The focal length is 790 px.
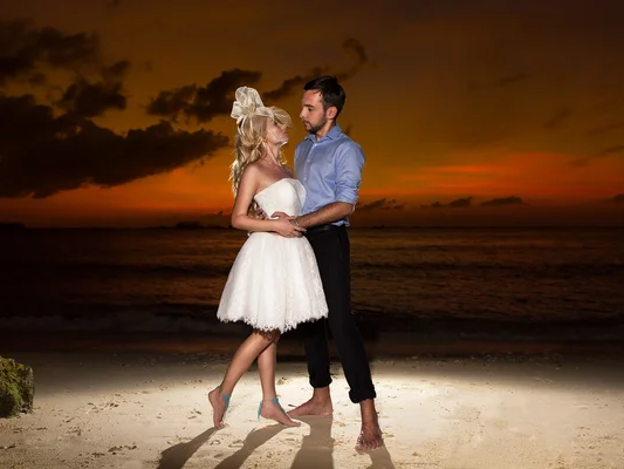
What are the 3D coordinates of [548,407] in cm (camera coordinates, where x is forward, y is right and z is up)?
(609, 183, -133)

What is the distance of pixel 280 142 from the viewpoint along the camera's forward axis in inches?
209

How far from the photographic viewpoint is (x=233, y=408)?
605 centimetres

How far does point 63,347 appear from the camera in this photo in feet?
40.4

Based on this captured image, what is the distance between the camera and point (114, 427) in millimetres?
5384

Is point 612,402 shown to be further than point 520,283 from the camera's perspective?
No

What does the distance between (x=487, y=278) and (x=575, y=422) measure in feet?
83.1

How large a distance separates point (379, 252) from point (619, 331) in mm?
25669

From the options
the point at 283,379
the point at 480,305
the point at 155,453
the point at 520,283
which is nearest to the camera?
the point at 155,453

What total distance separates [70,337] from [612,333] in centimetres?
1096

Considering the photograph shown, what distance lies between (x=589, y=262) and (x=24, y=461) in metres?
36.1

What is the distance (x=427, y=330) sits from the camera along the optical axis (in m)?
18.5

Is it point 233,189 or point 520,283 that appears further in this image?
point 520,283

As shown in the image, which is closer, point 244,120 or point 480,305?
point 244,120

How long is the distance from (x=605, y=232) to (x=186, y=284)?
51.2 m

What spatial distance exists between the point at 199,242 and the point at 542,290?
32.6m

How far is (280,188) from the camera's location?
16.9 ft

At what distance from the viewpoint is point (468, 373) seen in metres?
7.90

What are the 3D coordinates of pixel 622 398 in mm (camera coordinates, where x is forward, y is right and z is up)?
(6534, 2573, -1354)

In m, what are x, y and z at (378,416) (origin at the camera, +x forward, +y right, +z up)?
(5.75, 0.49, -1.33)

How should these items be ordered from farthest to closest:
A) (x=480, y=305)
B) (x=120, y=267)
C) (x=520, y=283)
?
(x=120, y=267) → (x=520, y=283) → (x=480, y=305)

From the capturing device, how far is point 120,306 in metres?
24.7

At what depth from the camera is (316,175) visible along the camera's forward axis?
5.09 metres
